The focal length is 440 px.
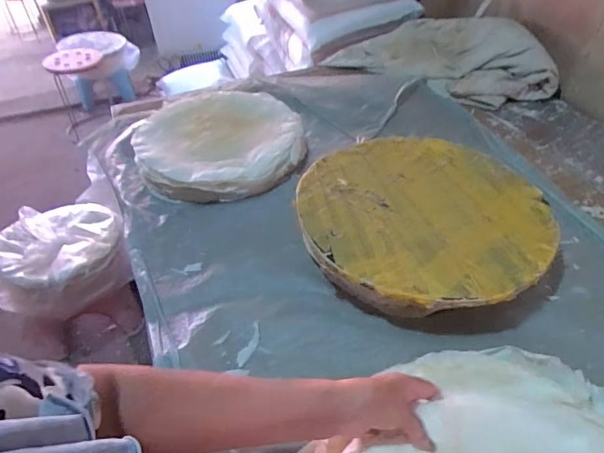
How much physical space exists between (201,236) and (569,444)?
0.637 meters

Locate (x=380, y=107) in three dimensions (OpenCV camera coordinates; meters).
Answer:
(0.211, -0.321, 1.175)

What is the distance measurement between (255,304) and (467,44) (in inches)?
40.24

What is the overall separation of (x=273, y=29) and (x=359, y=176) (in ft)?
5.142

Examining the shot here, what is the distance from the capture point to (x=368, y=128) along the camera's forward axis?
107.7 centimetres

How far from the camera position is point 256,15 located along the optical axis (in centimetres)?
219.5

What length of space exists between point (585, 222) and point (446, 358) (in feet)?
1.504

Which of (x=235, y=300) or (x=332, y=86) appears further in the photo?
(x=332, y=86)

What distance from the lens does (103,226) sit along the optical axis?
1441 mm

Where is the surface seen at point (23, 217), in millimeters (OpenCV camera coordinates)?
(-922, -31, 1445)

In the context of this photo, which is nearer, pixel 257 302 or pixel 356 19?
pixel 257 302

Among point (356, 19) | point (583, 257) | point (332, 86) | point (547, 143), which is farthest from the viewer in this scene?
point (356, 19)

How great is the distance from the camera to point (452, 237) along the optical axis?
68.7 cm

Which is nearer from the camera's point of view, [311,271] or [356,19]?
[311,271]

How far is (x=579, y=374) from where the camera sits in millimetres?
573

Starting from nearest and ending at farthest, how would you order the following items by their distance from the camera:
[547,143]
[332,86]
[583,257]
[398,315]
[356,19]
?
[398,315] → [583,257] → [547,143] → [332,86] → [356,19]

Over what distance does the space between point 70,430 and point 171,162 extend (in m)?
0.689

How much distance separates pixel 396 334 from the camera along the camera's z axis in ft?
2.102

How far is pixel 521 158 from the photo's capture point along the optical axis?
960 mm

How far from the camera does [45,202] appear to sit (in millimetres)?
2335

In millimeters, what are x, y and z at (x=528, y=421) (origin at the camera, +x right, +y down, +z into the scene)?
(249, 215, 482)

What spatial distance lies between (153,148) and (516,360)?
783mm

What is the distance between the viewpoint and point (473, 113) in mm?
1122
